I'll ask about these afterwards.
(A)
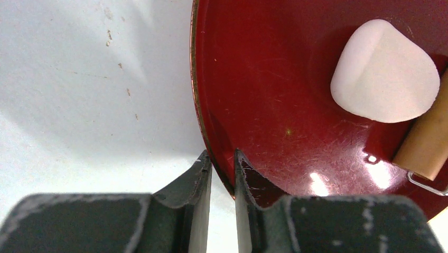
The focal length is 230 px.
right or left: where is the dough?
right
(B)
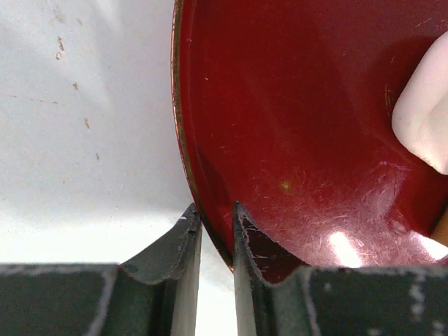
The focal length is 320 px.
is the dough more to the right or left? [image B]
right
